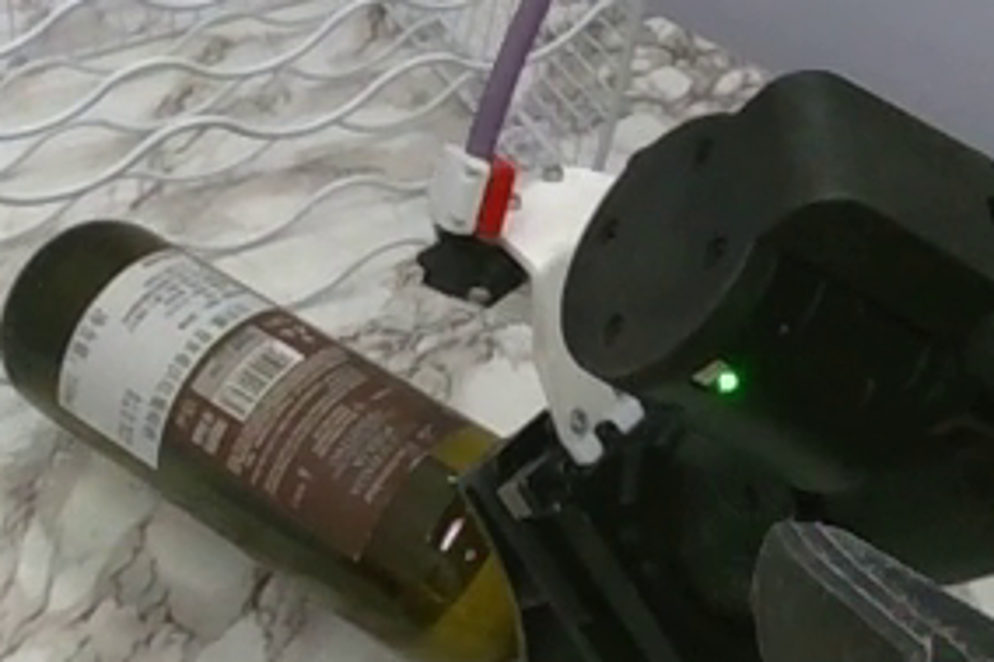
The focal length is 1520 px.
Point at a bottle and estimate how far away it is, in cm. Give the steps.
Position in the image: (285, 439)
Edge pixels: (223, 533), (344, 349)
Apparent size = √((344 - 223)² + (533 - 349)²) = 220 px
Physical size ≈ 6.8 cm
Depth = focal length × physical size / apparent size = 1520 × 6.8 / 220 = 47.0 cm
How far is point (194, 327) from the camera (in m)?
0.480
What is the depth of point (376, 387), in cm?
46.6
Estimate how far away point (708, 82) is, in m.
0.756
